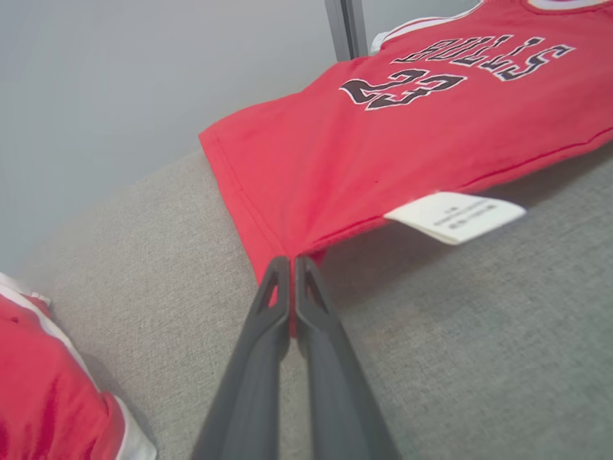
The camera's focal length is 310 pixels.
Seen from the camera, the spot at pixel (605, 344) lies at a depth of 0.12 meters.
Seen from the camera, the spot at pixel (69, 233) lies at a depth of 0.31 meters.
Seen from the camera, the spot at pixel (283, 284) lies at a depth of 0.09 meters.
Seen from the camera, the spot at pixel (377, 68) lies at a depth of 0.28 meters.
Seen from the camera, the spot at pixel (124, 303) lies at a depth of 0.20 meters.
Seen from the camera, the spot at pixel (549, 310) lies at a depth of 0.13 meters.
